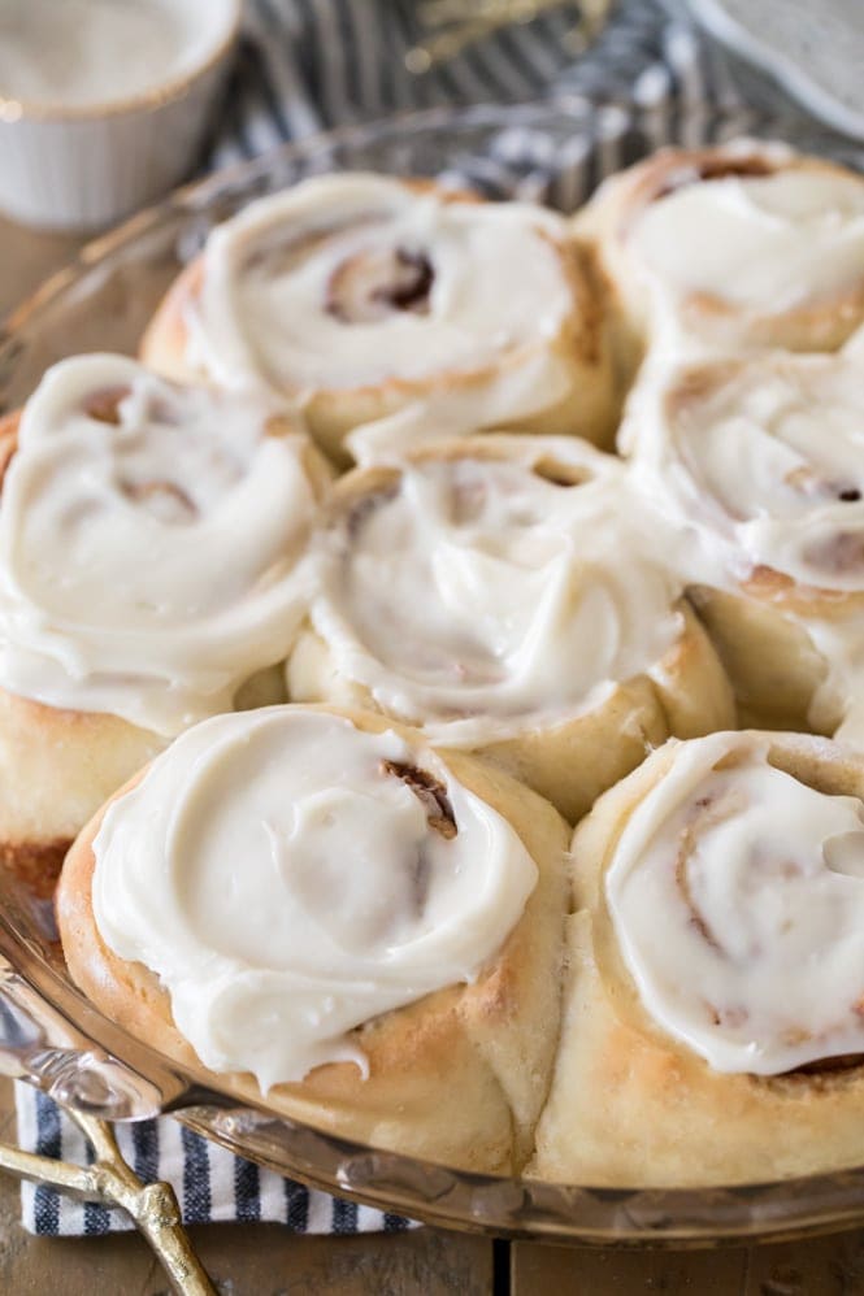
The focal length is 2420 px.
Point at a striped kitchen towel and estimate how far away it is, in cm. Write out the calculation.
Location: (187, 1177)
Opposite edges: (20, 1142), (409, 1223)
Apparent span = sqrt((409 - 20)^2 + (1223 - 1142)^2) = 397 px
True span ≈ 7.6 cm
Distance = focal length * true span / apparent span = 2420 * 7.6 / 397 = 46.3 cm
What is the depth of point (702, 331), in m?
0.533
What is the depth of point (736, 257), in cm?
54.4
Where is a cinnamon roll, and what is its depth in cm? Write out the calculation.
Location: (334, 929)
Opposite edges: (96, 816), (556, 1034)
Apparent span = sqrt((556 - 96)^2 + (1034 - 816)^2) = 509 px
True span ≈ 9.0 cm
Distance = focal length * true span / apparent span = 2420 * 9.0 / 509 = 42.8 cm
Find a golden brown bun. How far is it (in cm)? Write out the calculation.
Location: (412, 1051)
Opposite edges: (73, 977), (556, 1027)
Apparent span = sqrt((556 - 73)^2 + (1027 - 977)^2) = 486 px
True span ≈ 8.6 cm
Distance = focal length * true span / apparent span = 2420 * 8.6 / 486 = 42.8 cm
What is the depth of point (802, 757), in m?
0.456
